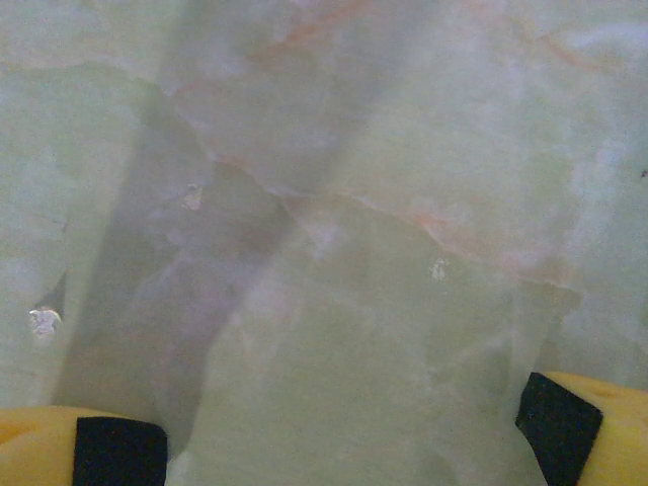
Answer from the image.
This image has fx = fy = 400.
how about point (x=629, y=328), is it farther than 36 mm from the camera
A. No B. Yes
B.
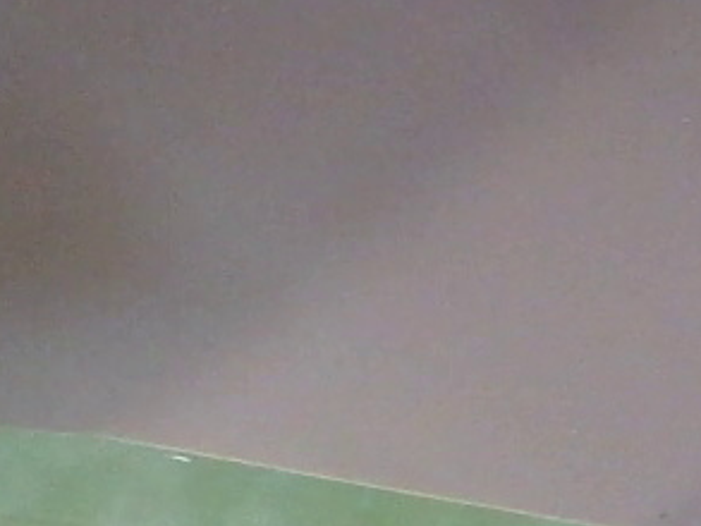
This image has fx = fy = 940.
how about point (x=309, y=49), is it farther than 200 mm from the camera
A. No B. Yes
A.
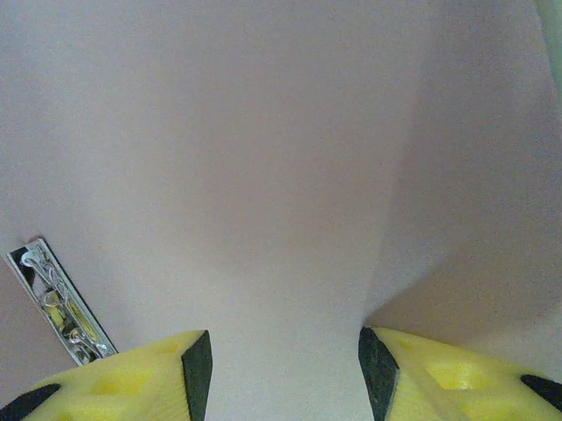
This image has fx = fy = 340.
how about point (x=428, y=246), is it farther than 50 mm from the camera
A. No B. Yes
B.
